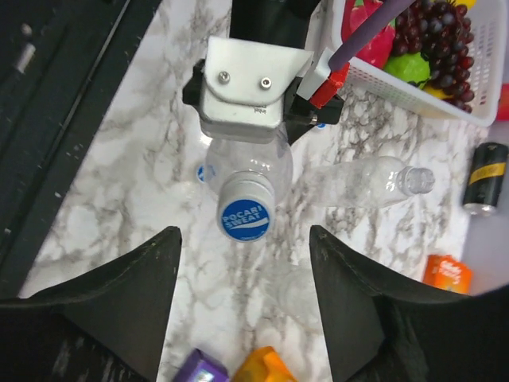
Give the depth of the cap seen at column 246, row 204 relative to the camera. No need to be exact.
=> 6 inches
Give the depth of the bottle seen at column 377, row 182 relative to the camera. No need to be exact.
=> 14 inches
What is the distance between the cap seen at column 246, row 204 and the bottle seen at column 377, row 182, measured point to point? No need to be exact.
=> 10 inches
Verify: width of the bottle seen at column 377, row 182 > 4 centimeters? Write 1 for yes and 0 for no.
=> 1
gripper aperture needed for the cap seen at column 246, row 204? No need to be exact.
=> 1 inch
